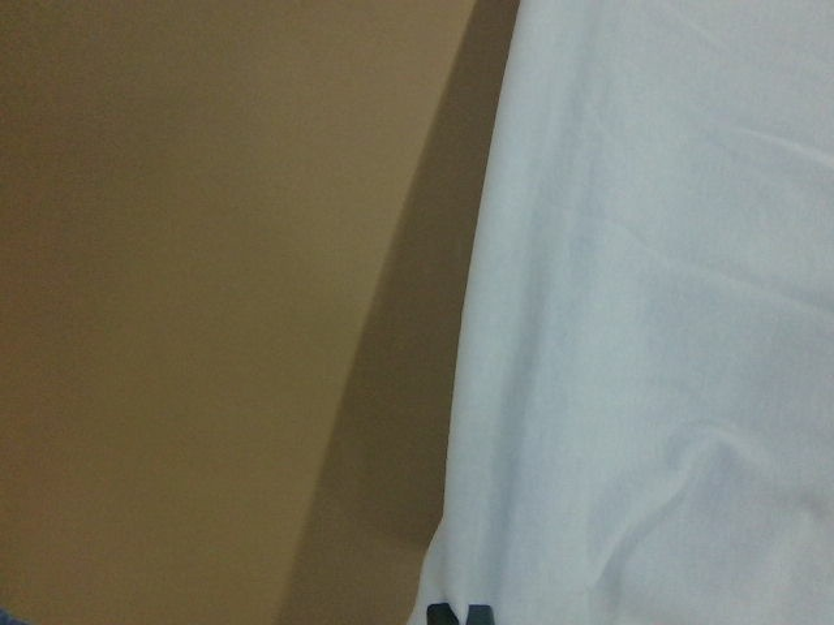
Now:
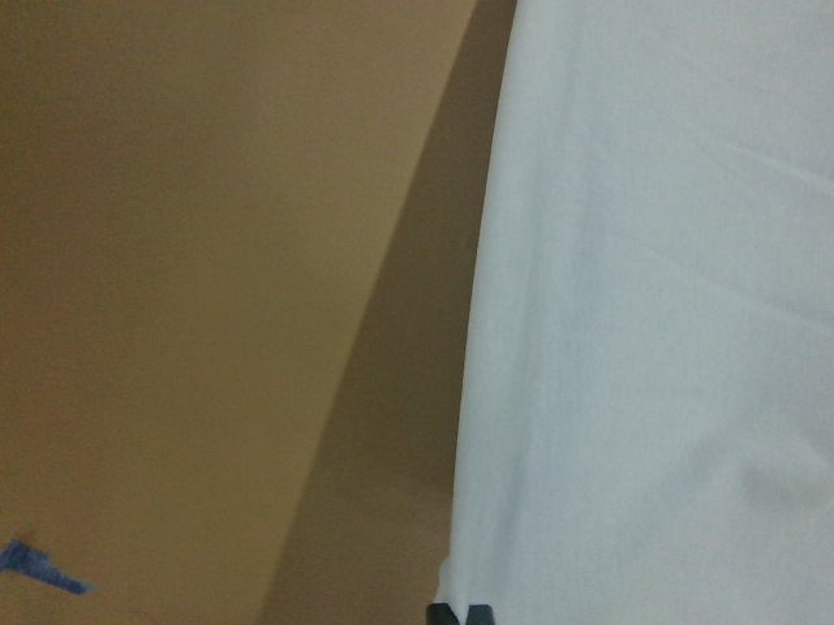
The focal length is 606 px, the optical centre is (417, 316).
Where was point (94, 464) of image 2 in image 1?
[48, 493]
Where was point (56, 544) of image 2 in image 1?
[5, 582]
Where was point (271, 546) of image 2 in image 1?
[245, 584]
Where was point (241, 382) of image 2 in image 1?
[213, 402]
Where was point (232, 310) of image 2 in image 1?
[204, 323]
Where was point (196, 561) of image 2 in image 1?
[161, 601]
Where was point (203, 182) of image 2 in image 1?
[173, 182]
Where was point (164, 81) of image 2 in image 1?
[131, 69]
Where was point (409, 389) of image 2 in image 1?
[399, 412]
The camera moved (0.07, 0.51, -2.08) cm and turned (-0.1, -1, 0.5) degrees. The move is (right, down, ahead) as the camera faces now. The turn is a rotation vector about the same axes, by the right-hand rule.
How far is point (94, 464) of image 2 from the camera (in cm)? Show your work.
Match in image 1: (48, 493)
Lens distortion: small
With the camera's turn undone = (48, 493) rotated by (0.1, 1, -0.5) degrees = (64, 493)
Disparity in x = 64 - 94 = -30 px
Pixels from centre = 64 - 417 = -353 px
Depth = (focal length · move right - pixels from centre · move ahead) / disparity = (606 · 0.07 - (-353) · (-2.08)) / (-30) = (42.42 - 734.24) / (-30) = -691.82 / (-30) = 23.1 cm
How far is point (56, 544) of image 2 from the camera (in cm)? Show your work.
Match in image 1: (5, 582)
Lens distortion: small
With the camera's turn undone = (5, 582) rotated by (0.1, 1, -0.5) degrees = (23, 581)
Disparity in y = 581 - 544 = 37 px
Pixels from centre = 581 - 316 = 265 px
Depth = (focal length · move down - pixels from centre · move ahead) / disparity = (606 · 0.51 - 265 · (-2.08)) / 37 = (309.06 - (-551.2)) / 37 = 860.26 / 37 = 23.3 cm
